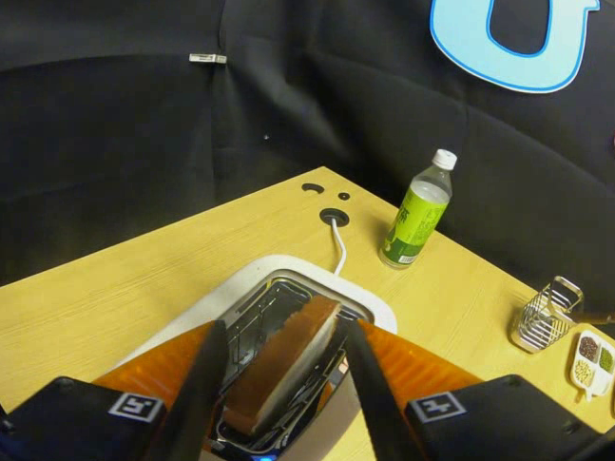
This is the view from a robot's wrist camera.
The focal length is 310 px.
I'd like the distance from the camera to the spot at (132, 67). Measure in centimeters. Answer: 47.9 cm
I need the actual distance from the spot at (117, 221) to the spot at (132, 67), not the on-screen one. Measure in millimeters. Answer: 412 mm
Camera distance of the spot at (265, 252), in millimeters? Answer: 450 mm
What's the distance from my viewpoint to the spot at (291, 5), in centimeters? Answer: 55.5 cm
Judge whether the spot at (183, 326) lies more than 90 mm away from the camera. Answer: yep
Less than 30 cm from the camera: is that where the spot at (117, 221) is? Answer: nope
